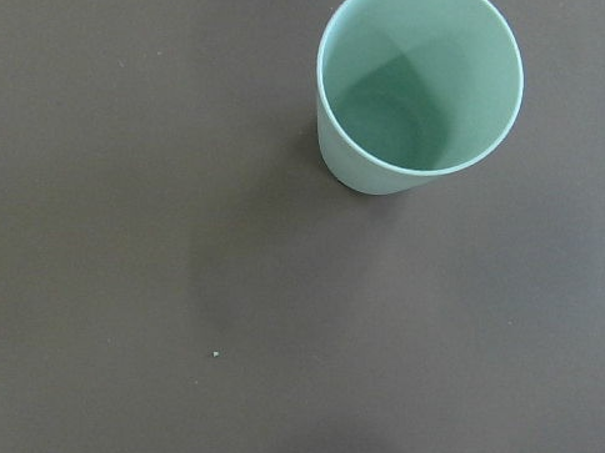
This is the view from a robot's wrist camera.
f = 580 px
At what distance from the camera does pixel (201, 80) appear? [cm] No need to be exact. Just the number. 29
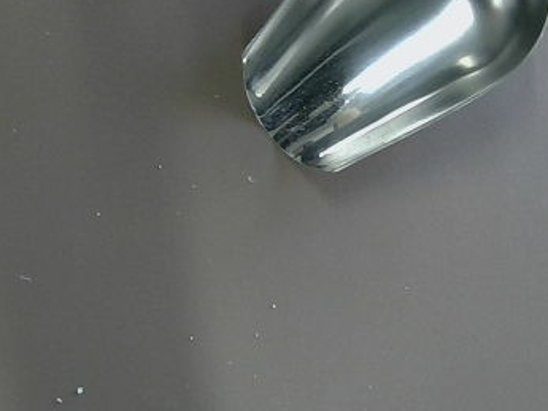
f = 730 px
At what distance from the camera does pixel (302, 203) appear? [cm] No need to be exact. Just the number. 36
